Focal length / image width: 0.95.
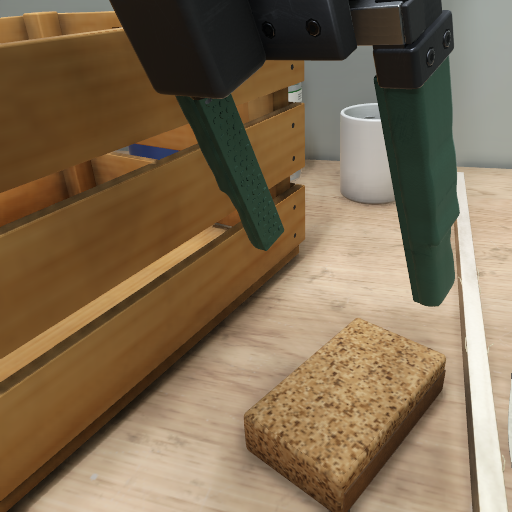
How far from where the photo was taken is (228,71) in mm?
130

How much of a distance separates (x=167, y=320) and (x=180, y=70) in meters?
0.194

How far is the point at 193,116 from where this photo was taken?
0.205m

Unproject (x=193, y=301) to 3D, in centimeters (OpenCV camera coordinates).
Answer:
(-4.1, 3.0, 32.0)

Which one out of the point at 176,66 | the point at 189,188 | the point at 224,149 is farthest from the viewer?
the point at 189,188

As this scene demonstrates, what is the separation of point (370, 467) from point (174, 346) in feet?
0.458

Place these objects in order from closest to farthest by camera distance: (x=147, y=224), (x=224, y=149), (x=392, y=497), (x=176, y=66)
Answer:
(x=176, y=66), (x=224, y=149), (x=392, y=497), (x=147, y=224)

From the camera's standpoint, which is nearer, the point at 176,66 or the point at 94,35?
the point at 176,66

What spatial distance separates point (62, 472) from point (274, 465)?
114 mm

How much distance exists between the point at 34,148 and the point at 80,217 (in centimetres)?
3.9

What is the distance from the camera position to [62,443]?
25.2cm

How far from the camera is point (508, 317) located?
1.175 ft

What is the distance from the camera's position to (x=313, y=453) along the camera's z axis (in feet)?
0.754

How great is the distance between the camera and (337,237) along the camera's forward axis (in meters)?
0.484

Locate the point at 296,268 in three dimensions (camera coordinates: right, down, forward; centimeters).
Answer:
(3.6, 1.1, 43.5)

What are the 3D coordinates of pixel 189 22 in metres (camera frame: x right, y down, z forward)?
(-0.016, -0.057, 0.119)

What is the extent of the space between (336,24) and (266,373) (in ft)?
0.791

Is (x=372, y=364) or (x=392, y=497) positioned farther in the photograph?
(x=372, y=364)

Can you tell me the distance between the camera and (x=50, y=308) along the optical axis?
22.7 centimetres

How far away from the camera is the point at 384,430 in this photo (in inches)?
9.48

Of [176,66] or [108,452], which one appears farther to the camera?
[108,452]

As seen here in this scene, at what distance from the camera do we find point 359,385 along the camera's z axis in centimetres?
26.6
